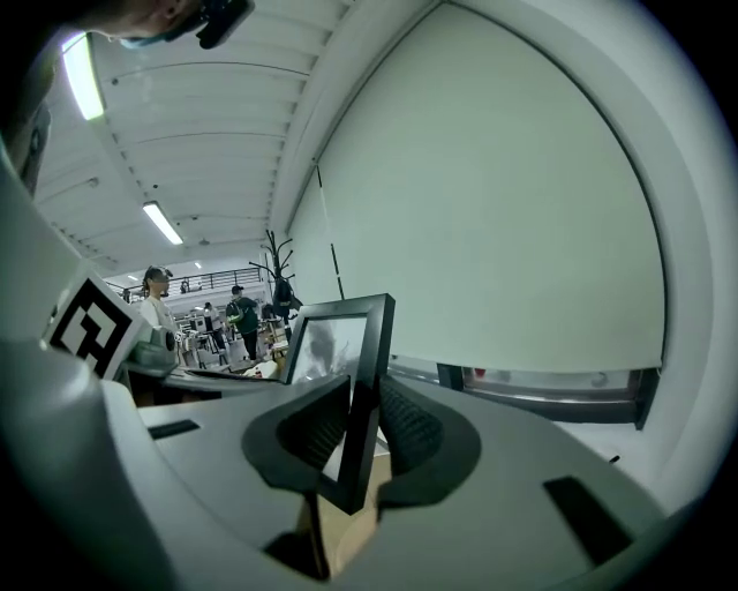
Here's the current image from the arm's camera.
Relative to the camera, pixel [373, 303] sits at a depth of 12 cm.
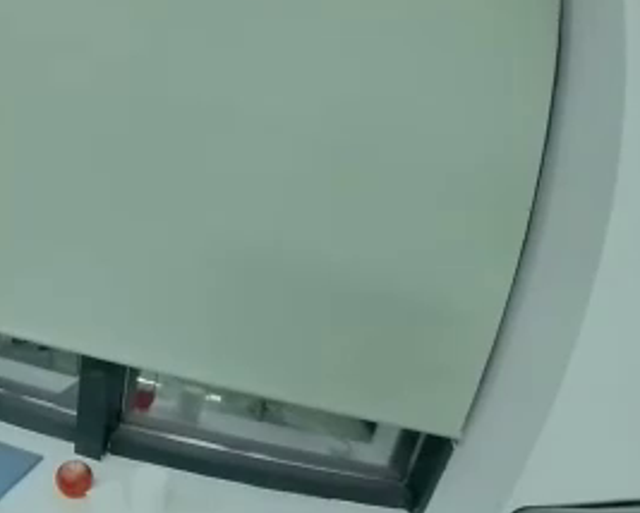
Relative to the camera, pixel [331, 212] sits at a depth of 76 cm.
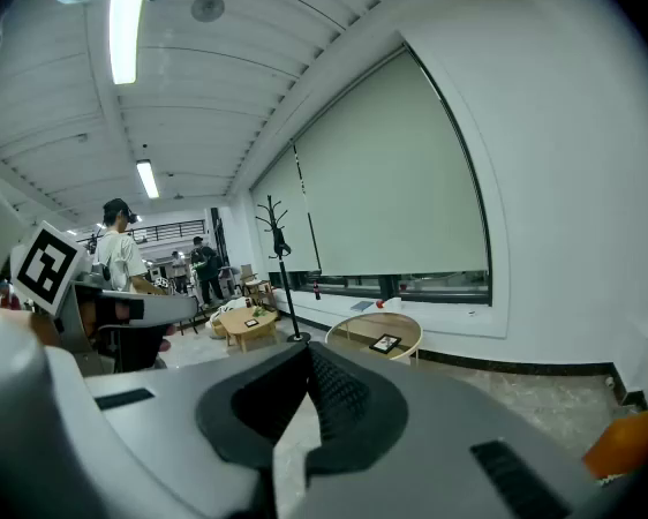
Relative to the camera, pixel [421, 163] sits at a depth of 114 cm.
